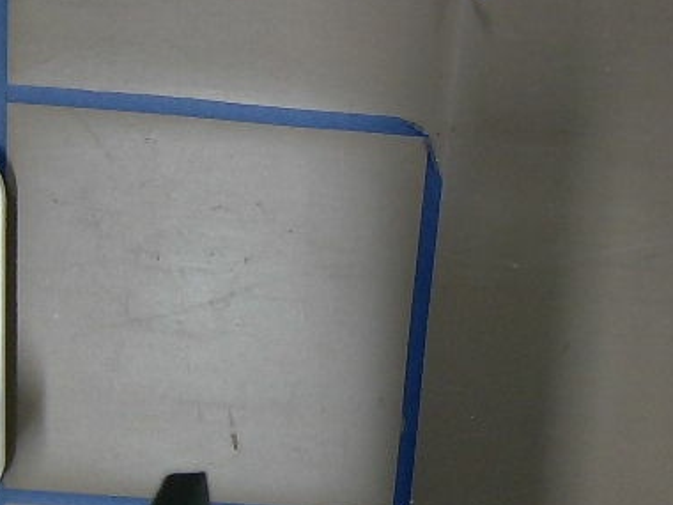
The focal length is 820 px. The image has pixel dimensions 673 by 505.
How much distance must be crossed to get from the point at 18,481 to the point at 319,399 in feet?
0.608

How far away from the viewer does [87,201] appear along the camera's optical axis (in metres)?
0.468

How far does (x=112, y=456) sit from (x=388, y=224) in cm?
21.4

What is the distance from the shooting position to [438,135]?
1.475 feet

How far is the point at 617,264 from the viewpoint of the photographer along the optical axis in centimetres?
46.3

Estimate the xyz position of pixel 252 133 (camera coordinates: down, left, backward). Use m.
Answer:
(-0.066, 0.046, -0.455)

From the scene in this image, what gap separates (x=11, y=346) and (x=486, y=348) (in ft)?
0.894

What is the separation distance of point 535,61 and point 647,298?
0.152 metres

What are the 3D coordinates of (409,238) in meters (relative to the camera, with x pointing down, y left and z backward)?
(-0.008, -0.042, -0.465)

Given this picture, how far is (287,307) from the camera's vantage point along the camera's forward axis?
1.568 feet

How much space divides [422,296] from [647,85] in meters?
0.173

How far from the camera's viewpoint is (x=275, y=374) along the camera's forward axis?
488 millimetres

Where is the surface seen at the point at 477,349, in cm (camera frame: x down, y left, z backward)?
(5.7, -8.2, -47.9)

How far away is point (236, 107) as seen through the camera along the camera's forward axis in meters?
0.451

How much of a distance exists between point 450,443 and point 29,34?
13.01 inches

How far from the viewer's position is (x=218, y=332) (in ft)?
1.587

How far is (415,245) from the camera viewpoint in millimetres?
466

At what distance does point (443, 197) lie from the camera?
18.03 inches

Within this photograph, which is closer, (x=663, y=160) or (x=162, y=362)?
(x=663, y=160)

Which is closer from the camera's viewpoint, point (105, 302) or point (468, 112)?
point (468, 112)

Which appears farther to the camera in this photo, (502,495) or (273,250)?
(502,495)
